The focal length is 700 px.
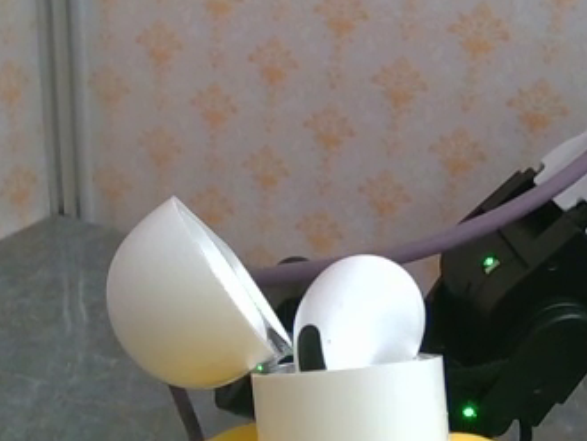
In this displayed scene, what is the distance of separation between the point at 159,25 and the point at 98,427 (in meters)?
0.454

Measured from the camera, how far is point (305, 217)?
809 mm

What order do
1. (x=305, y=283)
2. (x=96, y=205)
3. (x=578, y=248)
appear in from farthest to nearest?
(x=96, y=205) → (x=305, y=283) → (x=578, y=248)

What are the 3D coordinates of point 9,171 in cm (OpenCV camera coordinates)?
(-32.8, -5.7, 84.1)

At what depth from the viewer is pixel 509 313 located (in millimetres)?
266

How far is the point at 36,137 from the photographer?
86.6 centimetres

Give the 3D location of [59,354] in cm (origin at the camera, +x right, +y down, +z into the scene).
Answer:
(-20.0, 11.5, 62.0)

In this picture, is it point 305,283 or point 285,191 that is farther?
point 285,191

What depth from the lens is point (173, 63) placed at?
80.6 centimetres

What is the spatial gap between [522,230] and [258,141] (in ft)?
1.782

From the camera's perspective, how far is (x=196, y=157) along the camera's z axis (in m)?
0.840

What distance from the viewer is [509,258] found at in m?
0.276

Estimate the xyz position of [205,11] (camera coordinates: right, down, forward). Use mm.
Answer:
(-95, -228, 770)

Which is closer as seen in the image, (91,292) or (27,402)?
(27,402)

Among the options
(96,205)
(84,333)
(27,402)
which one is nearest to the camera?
(27,402)

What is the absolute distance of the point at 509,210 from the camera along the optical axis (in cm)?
28.2

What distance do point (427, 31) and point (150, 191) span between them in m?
0.398

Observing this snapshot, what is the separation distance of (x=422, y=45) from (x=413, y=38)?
0.011m

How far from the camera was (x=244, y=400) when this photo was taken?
0.290m

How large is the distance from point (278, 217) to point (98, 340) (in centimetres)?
26.4

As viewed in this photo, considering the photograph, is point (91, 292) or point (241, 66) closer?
point (91, 292)

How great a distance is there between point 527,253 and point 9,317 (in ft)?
1.767

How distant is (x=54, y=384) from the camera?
0.581 meters
